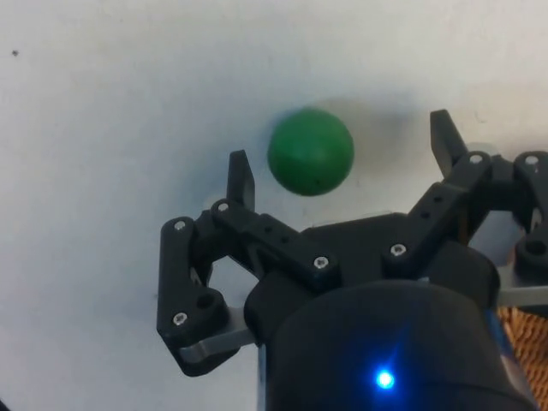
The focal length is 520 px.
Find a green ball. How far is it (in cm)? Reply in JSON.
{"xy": [311, 151], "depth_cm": 24.1}
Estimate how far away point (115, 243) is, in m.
0.34
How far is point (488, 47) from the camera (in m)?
0.25
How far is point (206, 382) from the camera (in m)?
0.44
